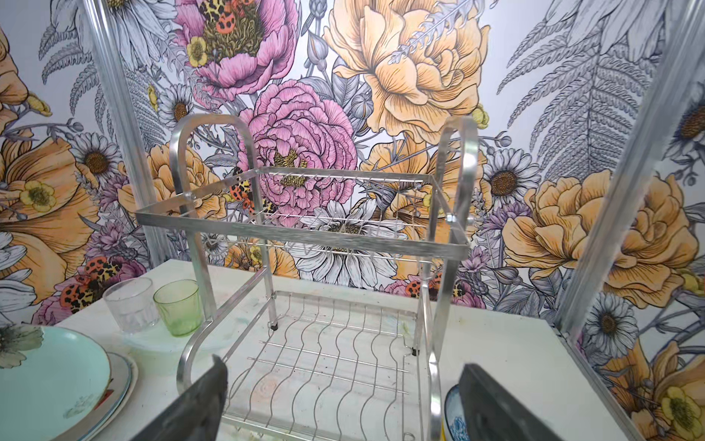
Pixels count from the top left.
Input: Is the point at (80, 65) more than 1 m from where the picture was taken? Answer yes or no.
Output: no
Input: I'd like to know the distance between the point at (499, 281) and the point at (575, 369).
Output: The distance is about 0.209 m.
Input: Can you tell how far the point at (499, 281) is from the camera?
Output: It's 0.645 m away.
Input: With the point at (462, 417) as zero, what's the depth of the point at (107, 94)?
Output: The gap is 0.336 m.
